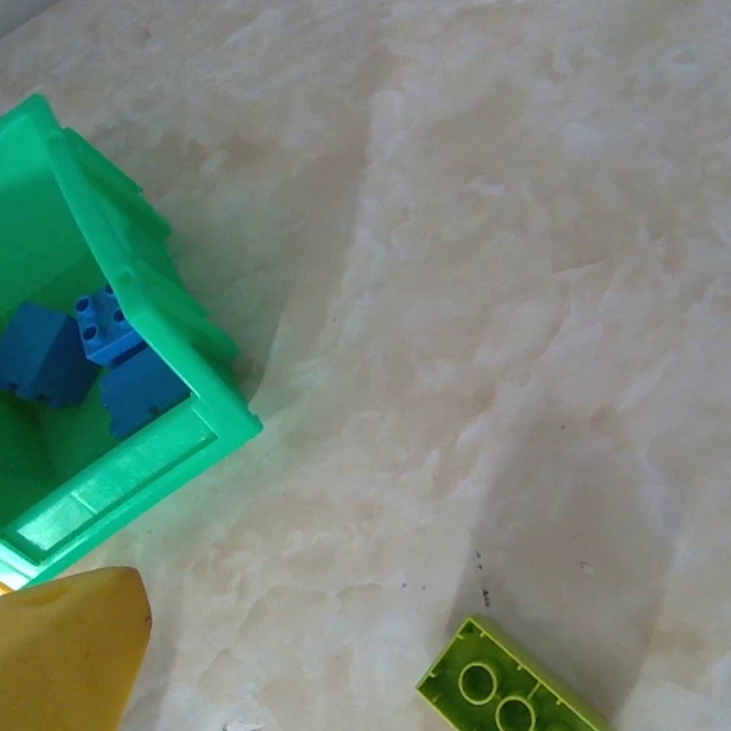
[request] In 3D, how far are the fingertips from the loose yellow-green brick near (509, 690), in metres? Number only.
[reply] 0.136
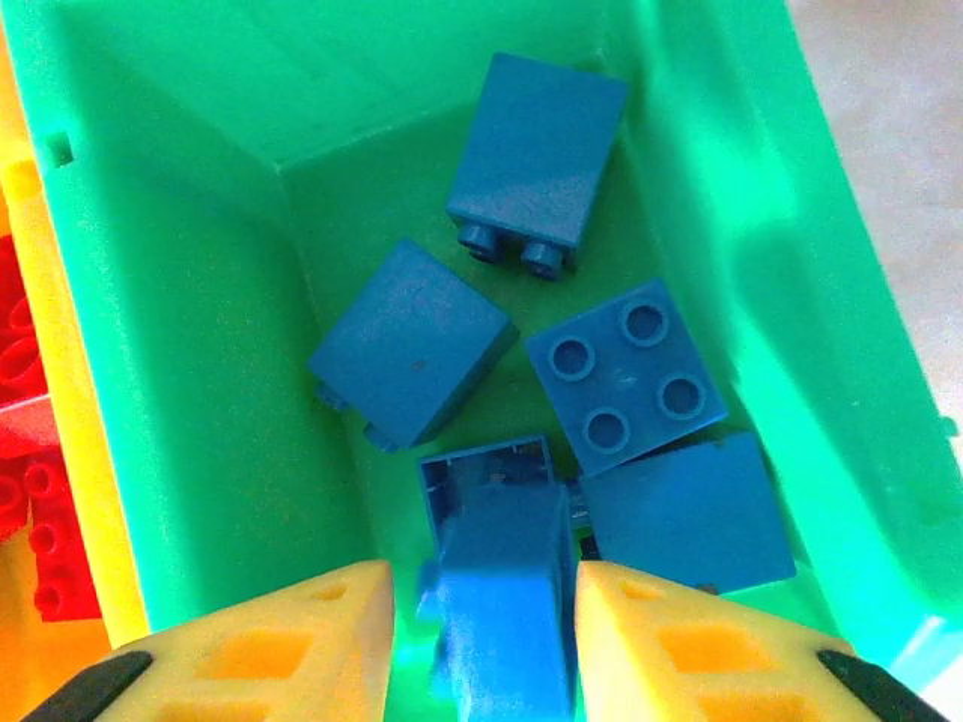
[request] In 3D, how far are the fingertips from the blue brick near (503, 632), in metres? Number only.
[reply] 0.008
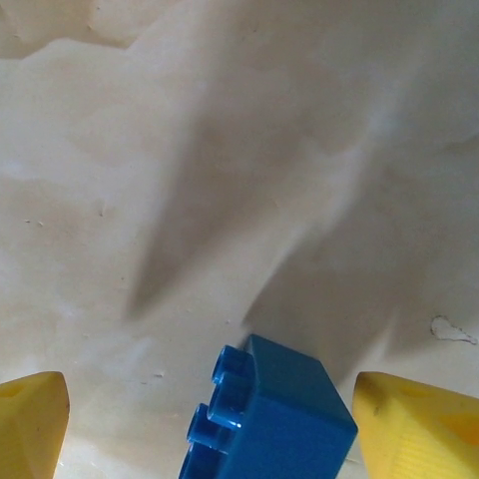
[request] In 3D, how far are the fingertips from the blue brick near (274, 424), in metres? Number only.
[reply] 0.027
